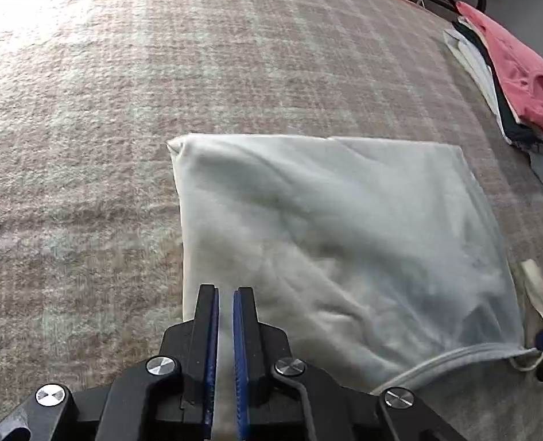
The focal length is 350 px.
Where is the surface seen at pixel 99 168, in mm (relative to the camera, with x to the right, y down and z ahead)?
(-91, -28, 170)

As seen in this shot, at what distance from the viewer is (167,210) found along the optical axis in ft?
0.567

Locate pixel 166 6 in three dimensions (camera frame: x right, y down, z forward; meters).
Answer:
(-0.084, -0.181, 0.248)

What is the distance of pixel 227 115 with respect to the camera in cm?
21.4

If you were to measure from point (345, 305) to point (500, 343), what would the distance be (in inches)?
5.25

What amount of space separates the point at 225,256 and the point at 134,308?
0.049 m

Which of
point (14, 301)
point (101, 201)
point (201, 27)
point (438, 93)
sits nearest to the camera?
point (14, 301)

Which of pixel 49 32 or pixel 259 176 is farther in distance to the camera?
pixel 49 32

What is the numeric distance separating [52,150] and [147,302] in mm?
100

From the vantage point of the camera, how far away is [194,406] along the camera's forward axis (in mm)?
69

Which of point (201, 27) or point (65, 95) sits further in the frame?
point (201, 27)

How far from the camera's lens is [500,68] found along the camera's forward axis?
34.2 cm

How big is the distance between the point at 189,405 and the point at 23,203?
0.142m

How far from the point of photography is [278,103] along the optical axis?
23.5 cm

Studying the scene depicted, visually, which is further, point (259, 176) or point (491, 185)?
point (491, 185)

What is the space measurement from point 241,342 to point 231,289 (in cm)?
5.4

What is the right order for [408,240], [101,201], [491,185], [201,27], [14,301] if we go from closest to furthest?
[14,301] < [101,201] < [408,240] < [201,27] < [491,185]

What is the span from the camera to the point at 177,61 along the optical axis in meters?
0.222

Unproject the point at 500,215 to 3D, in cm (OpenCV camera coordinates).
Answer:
(21.7, -0.3, 28.1)

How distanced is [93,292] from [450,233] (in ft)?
0.682

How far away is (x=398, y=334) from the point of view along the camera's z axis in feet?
0.558

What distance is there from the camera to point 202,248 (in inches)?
5.81

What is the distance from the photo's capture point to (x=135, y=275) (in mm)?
154
